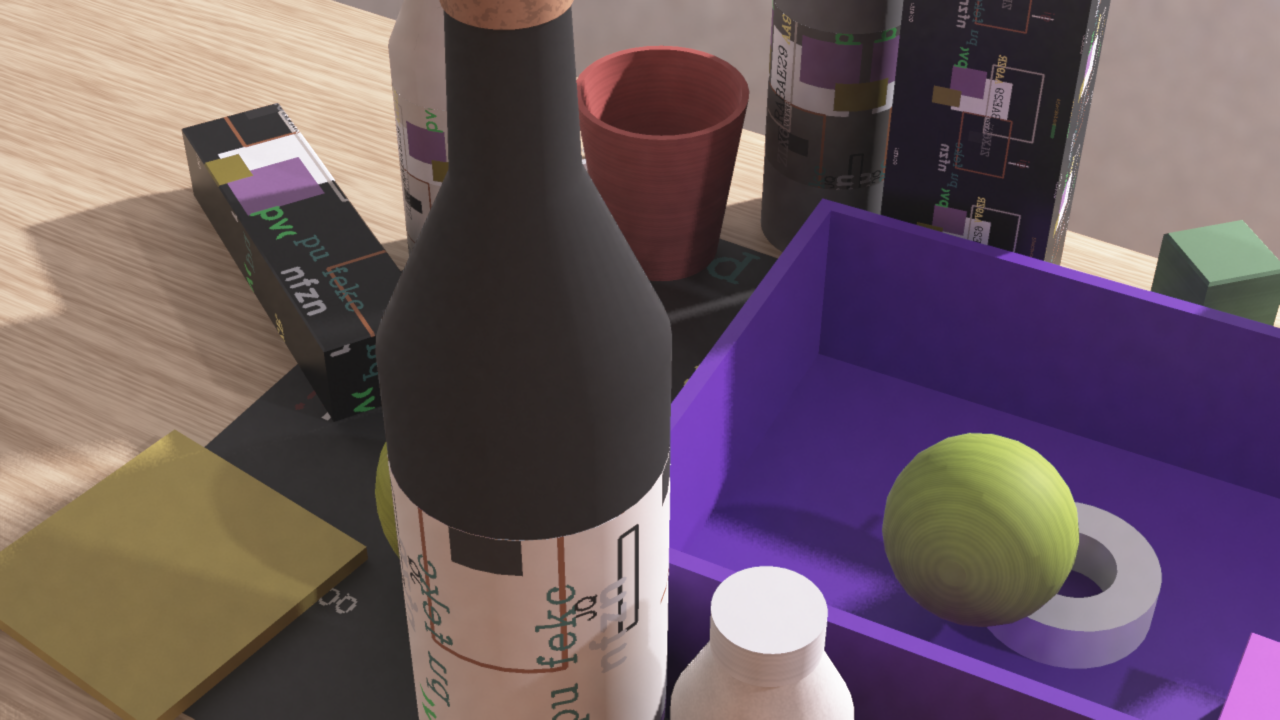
Depth comparison between the surface at (903, 693) and the cube seen at (1220, 271): which is farther? Format: JSON -> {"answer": "cube seen at (1220, 271)"}
Find the real distance, not the image one, between the box seen at (297, 248) and the cube seen at (1220, 271). Use centimeters. Format: JSON -> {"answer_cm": 37.4}
How far away does the cup seen at (663, 172) sit from the point where this was shot? Use centimeters. Format: JSON -> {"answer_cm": 74.1}
Please verify whether the lens is less than 40 centimetres from the box seen at (297, 248). Format: JSON -> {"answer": false}
